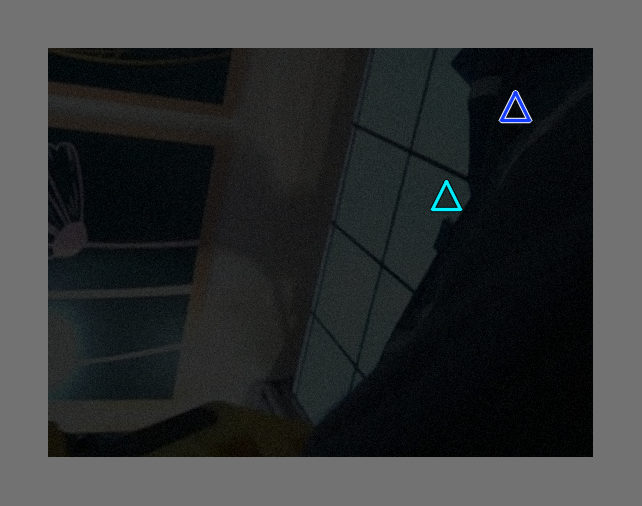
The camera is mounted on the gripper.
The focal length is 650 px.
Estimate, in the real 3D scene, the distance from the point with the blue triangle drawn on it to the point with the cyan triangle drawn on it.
0.16 m or so.

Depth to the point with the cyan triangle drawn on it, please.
That's 0.49 m.

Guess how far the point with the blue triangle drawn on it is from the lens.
Close to 0.33 m.

